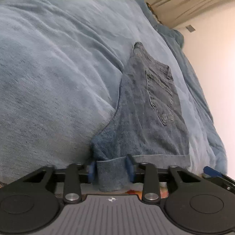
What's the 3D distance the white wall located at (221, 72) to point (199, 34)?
Roughly 589 millimeters.
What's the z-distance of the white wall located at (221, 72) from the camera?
Roughly 958 millimeters.
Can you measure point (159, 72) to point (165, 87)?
Roughly 44 millimeters.
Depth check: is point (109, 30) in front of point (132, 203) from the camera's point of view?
No.
